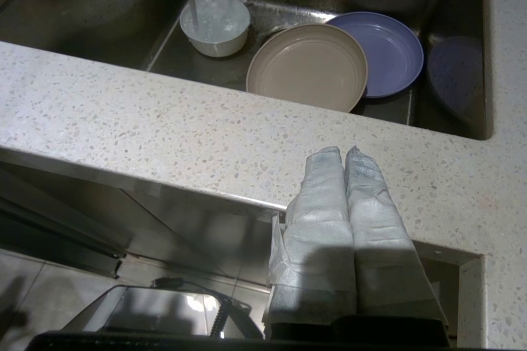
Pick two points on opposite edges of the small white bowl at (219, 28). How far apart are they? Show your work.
Physical size ≈ 11.1 cm
Opposite edges: (180, 28), (247, 28)
Size in the image = 247 − 180 = 67 px
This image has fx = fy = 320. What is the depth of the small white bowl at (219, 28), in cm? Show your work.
Depth = focal length × physical size / size in the image = 320 × 11.1 / 67 = 53.0 cm
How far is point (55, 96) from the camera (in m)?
0.266
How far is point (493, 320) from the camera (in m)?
0.209
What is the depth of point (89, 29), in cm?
42.7
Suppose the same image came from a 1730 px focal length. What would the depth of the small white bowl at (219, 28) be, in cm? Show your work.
Depth = focal length × physical size / size in the image = 1730 × 11.1 / 67 = 286.6 cm
